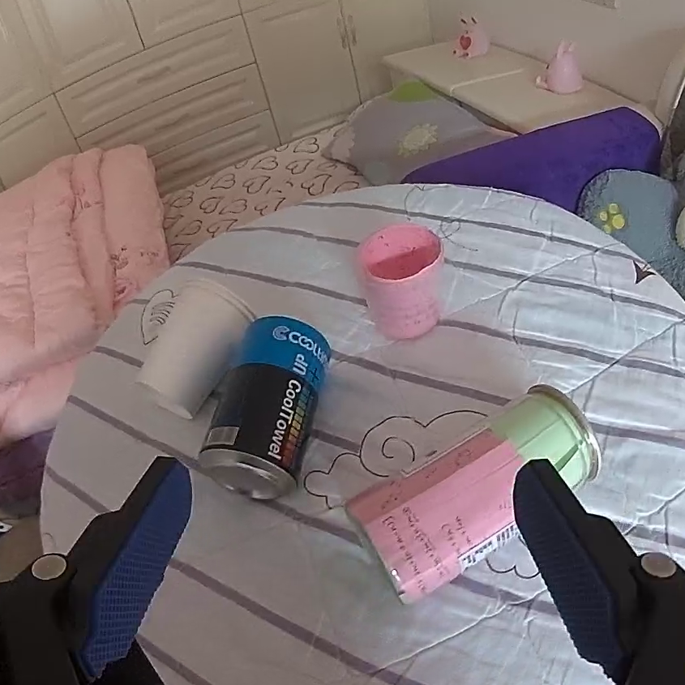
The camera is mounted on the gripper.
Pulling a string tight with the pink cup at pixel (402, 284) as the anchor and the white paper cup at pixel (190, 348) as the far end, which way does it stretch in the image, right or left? left
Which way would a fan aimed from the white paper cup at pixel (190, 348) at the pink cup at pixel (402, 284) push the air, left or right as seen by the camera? right
